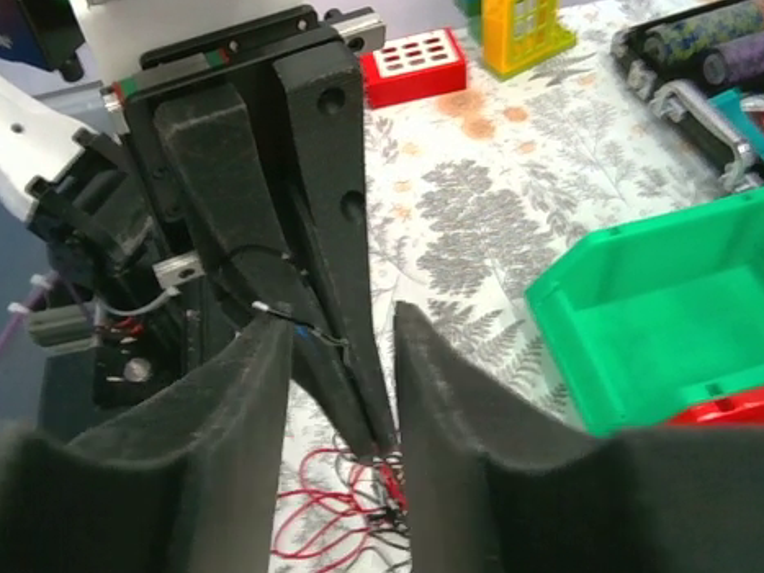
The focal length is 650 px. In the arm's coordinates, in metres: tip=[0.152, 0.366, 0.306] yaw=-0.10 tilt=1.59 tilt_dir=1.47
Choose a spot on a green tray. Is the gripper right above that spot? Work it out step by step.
Green tray: at (671, 311)
Spot straight below the gripper: (374, 434)
Offset right in the picture ~ 0.189 m
Offset up in the picture ~ 0.173 m
Picture right, in the arm's axes = (cos(yaw), sin(yaw)) = (cos(-0.10), sin(-0.10)) = (0.995, -0.100)
Picture up, in the arm's axes = (-sin(yaw), cos(yaw)) = (0.100, 0.995)
Move = offset right * picture right + offset up * picture up = 0.189 * (0.995, -0.100) + 0.173 * (0.100, 0.995) = (0.205, 0.153) m
New position = tip + move = (0.152, 0.366) + (0.205, 0.153) = (0.357, 0.519) m
Distance to move = sqrt(0.205**2 + 0.153**2) = 0.256 m
Lined up (within 0.02 m)? 0.256 >= 0.02, so no
